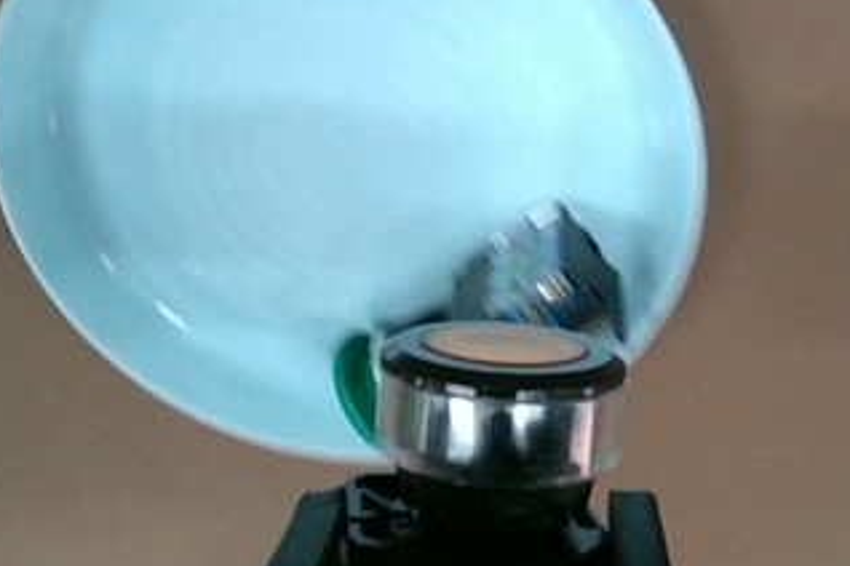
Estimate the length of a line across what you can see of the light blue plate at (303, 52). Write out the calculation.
True size ≈ 17.9 cm
Opposite edges: (22, 248), (648, 1)
Apparent size = √((648 - 22)² + (248 - 1)²) = 673 px
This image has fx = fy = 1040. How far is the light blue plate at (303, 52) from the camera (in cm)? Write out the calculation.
Depth = focal length · true size / apparent size = 1040 · 17.9 / 673 = 27.7 cm
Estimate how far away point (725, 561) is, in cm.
35.1
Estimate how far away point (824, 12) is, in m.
0.27
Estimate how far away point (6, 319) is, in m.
0.32
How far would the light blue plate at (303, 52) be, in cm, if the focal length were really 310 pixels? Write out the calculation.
Depth = focal length · true size / apparent size = 310 · 17.9 / 673 = 8.2 cm
